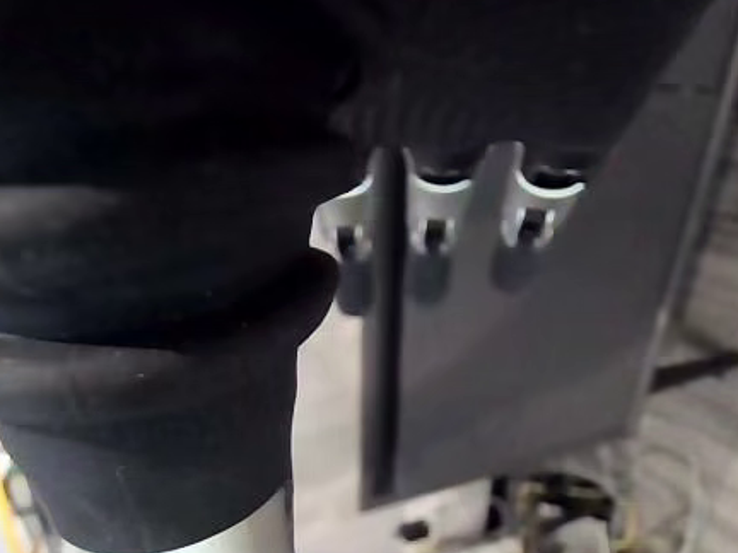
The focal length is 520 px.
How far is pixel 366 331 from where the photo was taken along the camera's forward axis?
440mm

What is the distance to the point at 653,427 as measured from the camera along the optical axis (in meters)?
0.832

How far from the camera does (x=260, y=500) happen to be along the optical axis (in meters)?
0.064

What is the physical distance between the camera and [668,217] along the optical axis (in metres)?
0.551

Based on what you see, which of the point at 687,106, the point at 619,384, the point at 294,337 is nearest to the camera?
the point at 294,337

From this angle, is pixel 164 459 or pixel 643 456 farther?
pixel 643 456

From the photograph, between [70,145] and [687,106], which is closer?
[70,145]

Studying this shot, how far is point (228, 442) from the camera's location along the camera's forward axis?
0.060 meters

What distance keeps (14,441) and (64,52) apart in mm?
43

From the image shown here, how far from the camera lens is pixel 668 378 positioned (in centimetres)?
69.5

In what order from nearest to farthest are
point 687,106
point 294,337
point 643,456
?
point 294,337, point 687,106, point 643,456

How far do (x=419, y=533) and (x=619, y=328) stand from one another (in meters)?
0.877

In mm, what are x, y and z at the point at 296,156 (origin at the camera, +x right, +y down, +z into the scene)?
(-7, -12, 54)

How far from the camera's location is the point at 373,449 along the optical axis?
18.90 inches

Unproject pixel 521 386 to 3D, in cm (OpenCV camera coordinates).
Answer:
(16.5, 11.8, 53.8)

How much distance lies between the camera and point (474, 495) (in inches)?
50.17

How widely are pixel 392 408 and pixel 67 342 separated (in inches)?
17.34

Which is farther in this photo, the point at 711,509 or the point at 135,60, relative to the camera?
the point at 711,509

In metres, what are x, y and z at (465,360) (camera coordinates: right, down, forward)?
(0.095, 0.082, 0.494)

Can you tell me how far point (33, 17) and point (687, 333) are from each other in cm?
88.5

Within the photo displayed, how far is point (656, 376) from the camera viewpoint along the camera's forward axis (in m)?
0.696

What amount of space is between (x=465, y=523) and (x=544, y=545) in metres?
0.198

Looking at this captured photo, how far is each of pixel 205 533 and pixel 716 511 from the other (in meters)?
0.931
